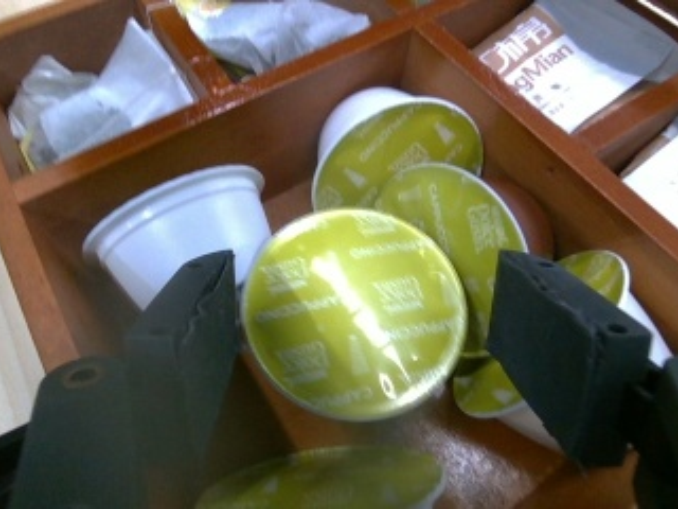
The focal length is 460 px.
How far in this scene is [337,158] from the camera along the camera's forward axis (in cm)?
12.7

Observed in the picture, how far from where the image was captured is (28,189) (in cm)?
10.7

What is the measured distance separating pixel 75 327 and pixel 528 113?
0.405 ft

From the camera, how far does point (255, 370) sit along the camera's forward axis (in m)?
0.14

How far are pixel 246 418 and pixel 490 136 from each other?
0.11m

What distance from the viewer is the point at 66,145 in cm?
13.4

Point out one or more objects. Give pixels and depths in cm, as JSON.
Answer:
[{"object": "white cup", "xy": [179, 217], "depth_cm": 10.9}, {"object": "green-foiled capsule", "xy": [344, 266], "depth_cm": 11.3}]

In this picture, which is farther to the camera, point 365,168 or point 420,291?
point 365,168

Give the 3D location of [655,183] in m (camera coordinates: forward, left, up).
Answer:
(0.130, -0.088, 0.020)

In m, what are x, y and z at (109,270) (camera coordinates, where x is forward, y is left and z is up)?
(0.112, 0.057, -0.004)

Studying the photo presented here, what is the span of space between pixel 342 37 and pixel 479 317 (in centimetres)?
9.4

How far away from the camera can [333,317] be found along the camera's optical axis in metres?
0.11

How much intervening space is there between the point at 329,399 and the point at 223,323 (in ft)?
0.10

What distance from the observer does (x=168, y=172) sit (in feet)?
0.41

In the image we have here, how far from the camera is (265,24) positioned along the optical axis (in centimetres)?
13.9

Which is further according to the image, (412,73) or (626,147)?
(412,73)

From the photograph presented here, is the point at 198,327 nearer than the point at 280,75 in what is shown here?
Yes

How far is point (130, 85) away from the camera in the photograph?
0.14m
